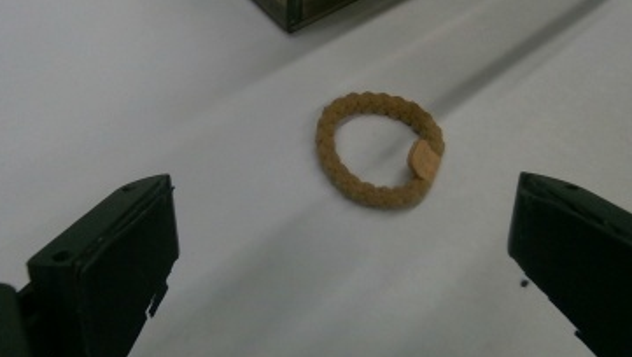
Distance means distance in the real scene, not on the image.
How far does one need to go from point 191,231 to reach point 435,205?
9.8 centimetres

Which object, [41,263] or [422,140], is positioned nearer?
[41,263]

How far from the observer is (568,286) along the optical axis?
0.255 ft

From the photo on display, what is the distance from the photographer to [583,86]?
0.198m

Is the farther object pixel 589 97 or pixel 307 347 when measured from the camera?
pixel 589 97

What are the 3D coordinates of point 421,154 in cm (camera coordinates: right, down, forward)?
(4.3, -1.0, 15.7)

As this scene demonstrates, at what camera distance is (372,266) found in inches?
5.66

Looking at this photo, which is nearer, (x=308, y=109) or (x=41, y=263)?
(x=41, y=263)

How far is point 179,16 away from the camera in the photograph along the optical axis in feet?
0.638

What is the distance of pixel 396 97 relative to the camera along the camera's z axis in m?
0.173

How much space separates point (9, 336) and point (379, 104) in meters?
0.151

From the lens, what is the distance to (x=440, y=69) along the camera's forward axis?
0.639 feet

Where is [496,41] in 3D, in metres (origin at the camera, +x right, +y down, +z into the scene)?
(0.099, -0.076, 0.209)

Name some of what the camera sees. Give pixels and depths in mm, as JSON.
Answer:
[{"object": "flat tan tag", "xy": [424, 161], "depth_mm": 157}]

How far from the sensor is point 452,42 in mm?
205

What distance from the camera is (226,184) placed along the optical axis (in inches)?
6.04

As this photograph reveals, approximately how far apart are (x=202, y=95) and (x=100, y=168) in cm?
5.4

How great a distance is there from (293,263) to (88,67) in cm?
13.4
